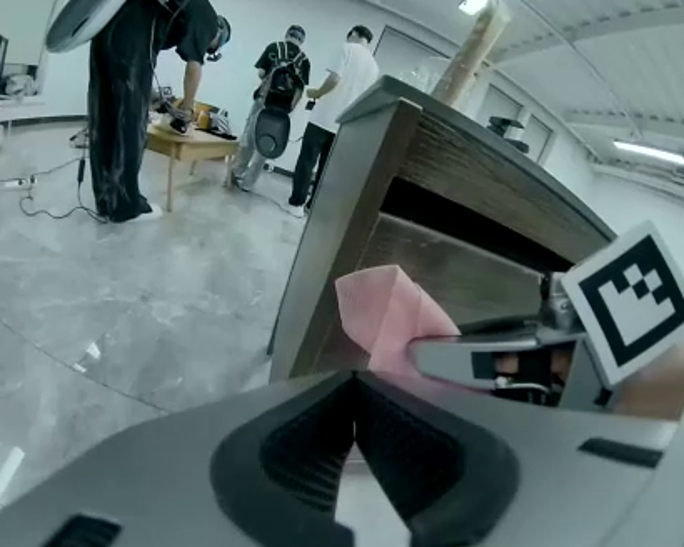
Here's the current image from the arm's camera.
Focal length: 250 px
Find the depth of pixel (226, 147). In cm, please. About 174.2 centimetres
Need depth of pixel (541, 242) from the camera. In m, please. About 0.223 metres
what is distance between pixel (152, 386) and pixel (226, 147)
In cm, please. About 179.1 centimetres
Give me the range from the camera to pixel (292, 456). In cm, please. About 6.6 centimetres
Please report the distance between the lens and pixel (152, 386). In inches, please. About 22.5 inches
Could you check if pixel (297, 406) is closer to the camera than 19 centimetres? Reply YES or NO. YES
